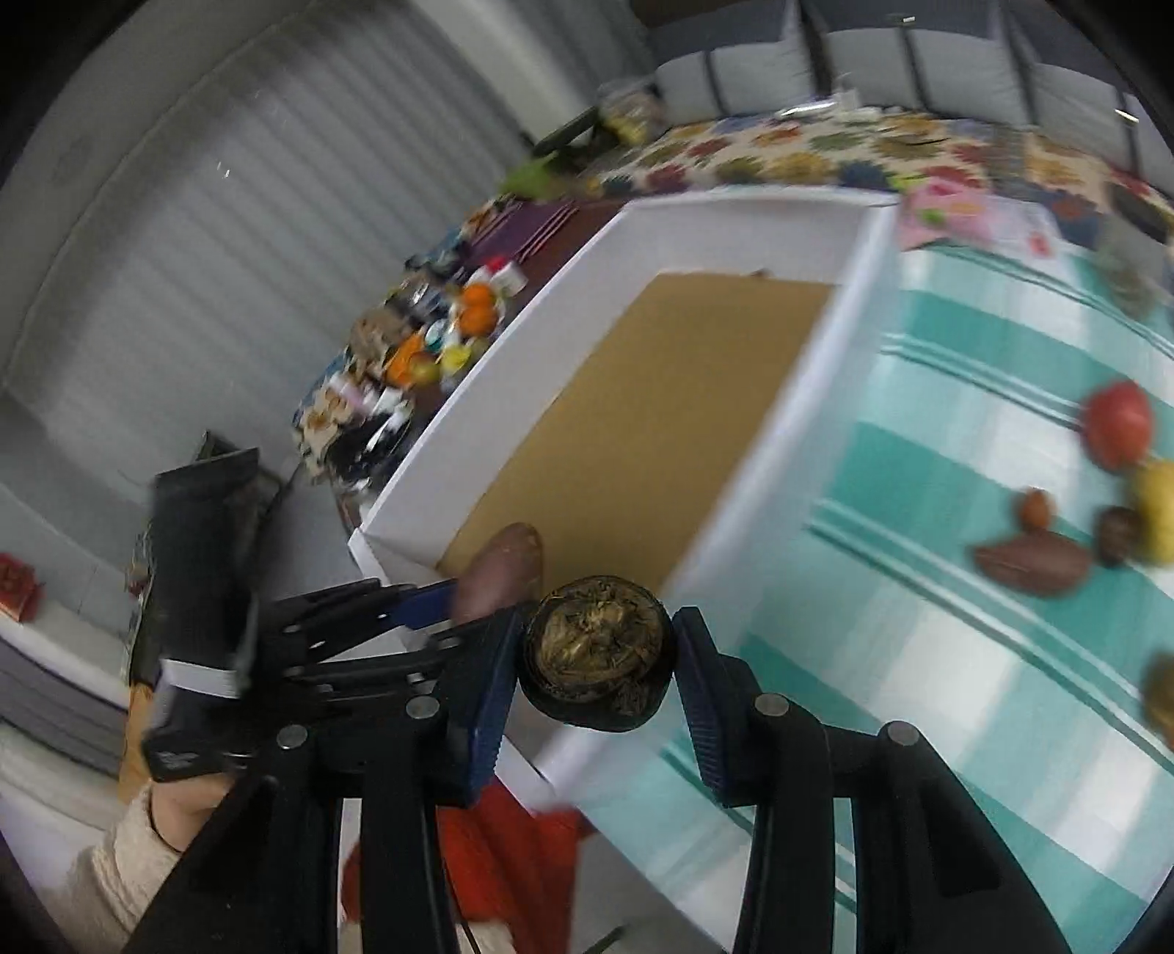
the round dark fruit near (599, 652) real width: 39 mm
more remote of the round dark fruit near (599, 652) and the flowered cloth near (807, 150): the flowered cloth
